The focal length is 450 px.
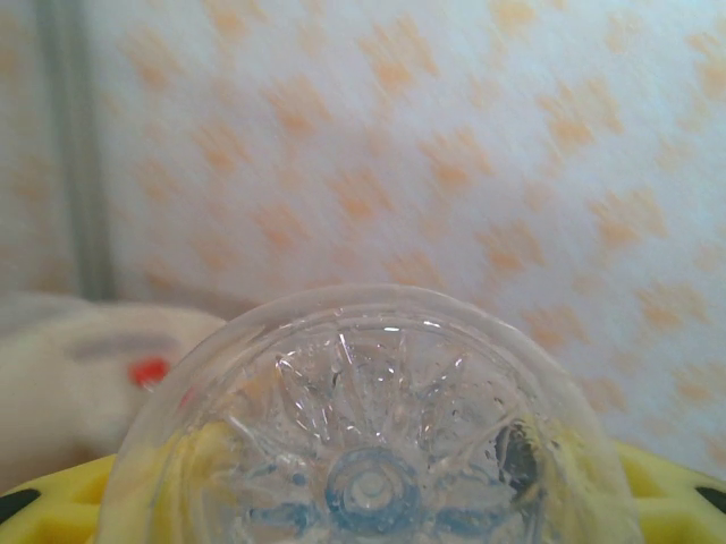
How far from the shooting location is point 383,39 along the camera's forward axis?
1.099ft

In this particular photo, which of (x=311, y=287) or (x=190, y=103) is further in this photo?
(x=311, y=287)

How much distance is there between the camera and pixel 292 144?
40.1 cm

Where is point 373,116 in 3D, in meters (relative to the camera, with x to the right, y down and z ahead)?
(0.013, -0.129, 0.367)

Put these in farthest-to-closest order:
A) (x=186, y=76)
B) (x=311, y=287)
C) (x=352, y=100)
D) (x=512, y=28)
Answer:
(x=311, y=287) > (x=186, y=76) > (x=352, y=100) > (x=512, y=28)

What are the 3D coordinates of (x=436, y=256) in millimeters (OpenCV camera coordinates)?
(74, -15, 418)

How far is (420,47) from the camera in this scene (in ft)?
1.09

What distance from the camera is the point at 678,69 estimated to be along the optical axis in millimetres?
295

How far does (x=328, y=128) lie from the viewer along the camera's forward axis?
15.09 inches

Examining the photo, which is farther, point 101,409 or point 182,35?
point 101,409

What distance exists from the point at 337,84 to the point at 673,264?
311 mm

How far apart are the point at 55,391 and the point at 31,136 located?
23.3cm

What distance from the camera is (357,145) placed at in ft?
1.26

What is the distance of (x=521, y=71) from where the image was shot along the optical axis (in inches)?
12.65

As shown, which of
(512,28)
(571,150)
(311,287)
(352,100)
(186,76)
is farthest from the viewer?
(311,287)

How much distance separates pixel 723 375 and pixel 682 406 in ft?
0.16

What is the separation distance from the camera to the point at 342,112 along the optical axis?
37.3 cm

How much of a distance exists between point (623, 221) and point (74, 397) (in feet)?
1.61

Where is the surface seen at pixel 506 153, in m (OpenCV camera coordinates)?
(0.118, -0.095, 0.353)

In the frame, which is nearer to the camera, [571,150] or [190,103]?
[571,150]

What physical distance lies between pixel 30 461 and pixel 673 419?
0.59 m

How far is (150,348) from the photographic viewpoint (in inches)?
15.90

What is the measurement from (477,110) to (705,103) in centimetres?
15.0
